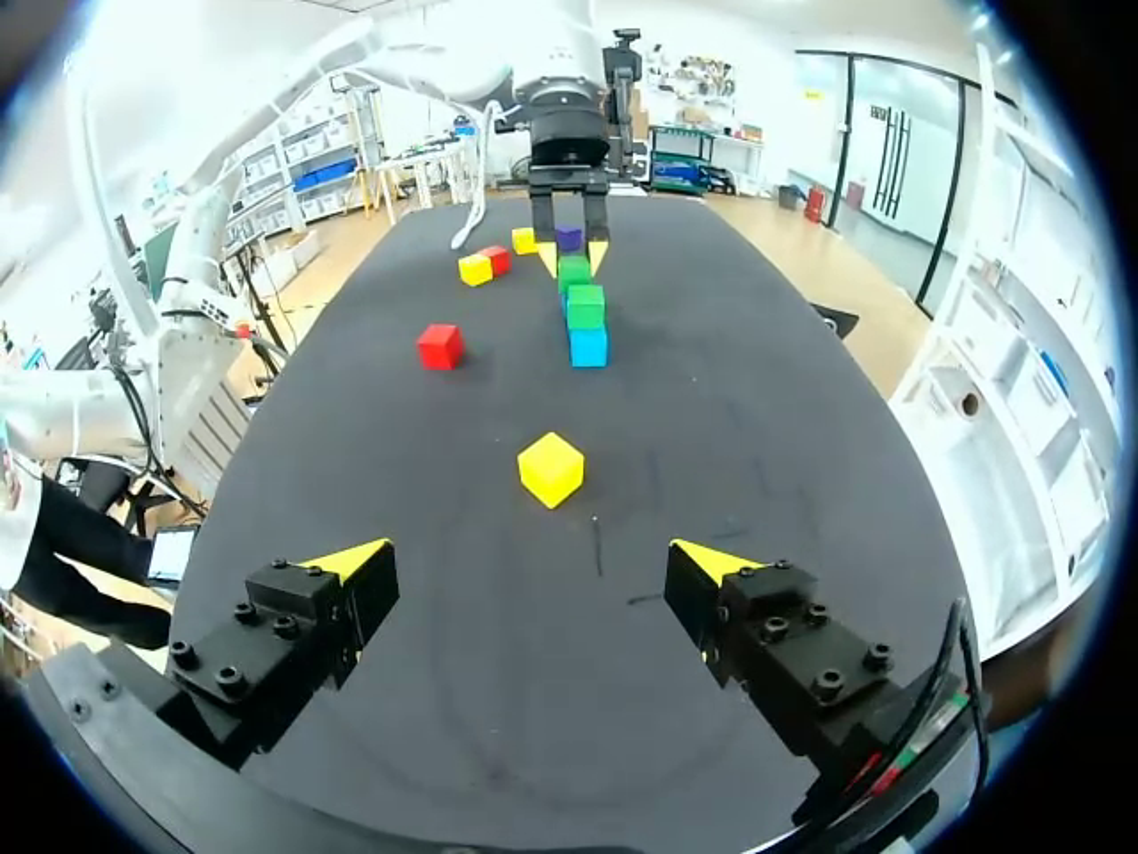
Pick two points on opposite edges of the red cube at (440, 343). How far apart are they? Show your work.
Actual size: about 4.2 cm
Opposite edges: (440, 324), (440, 369)
Size in the image = 369 - 324 = 45 px
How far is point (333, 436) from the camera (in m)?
0.291
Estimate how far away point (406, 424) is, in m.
0.296
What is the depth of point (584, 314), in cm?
30.4
